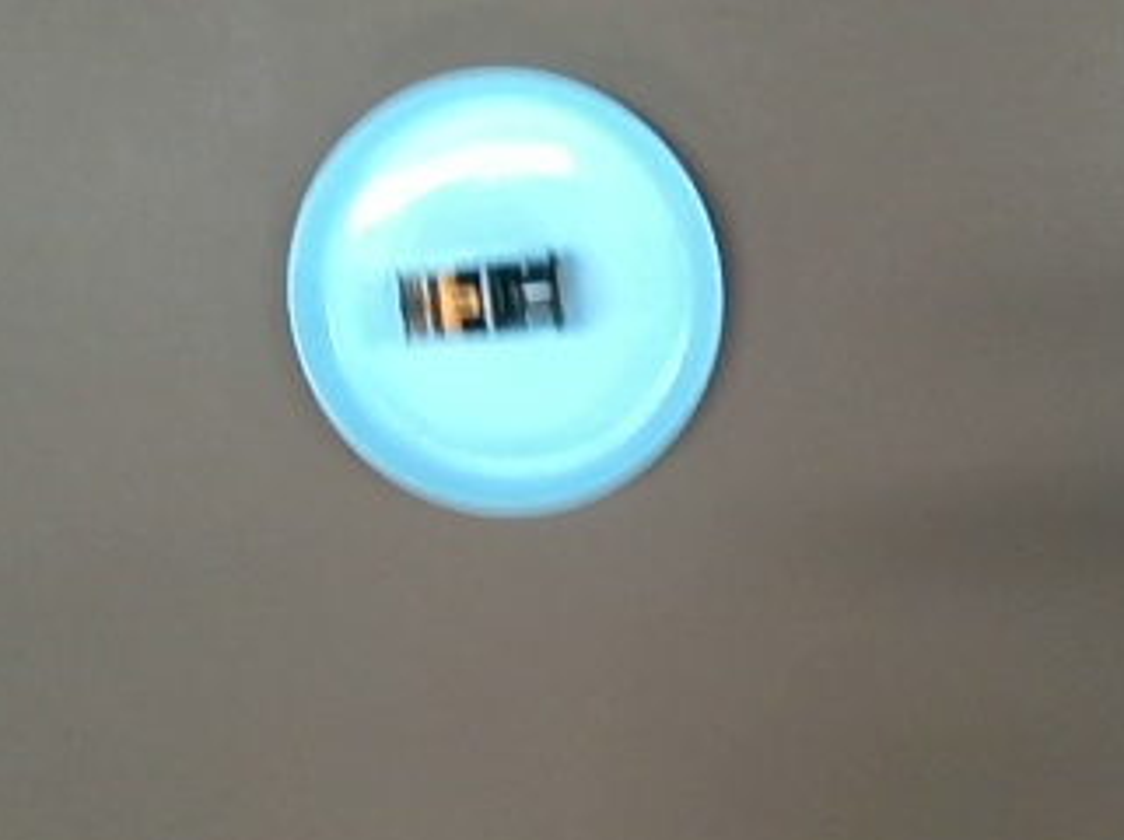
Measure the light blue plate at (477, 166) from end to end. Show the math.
Actual size ≈ 18.7 cm
Edges: (505, 71), (505, 512)
Apparent size = 512 - 71 = 441 px
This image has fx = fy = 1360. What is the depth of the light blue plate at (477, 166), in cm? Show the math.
Distance from the camera = focal length · actual size / apparent size = 1360 · 18.7 / 441 = 57.7 cm
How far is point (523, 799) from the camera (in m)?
0.635
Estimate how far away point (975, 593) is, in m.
0.607
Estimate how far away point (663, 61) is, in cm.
57.2
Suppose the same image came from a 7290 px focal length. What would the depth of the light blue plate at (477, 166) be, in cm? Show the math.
Distance from the camera = focal length · actual size / apparent size = 7290 · 18.7 / 441 = 309.1 cm
